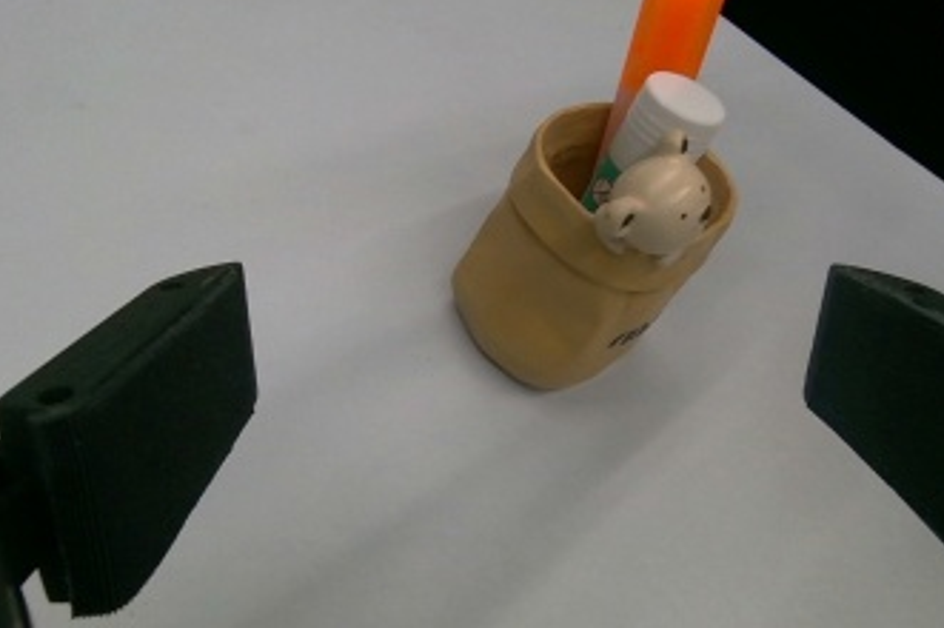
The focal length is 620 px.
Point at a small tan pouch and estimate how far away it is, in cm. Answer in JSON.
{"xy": [560, 301], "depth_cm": 19.7}
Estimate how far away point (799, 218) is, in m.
0.356
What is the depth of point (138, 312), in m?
0.075
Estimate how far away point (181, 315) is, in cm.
7.5
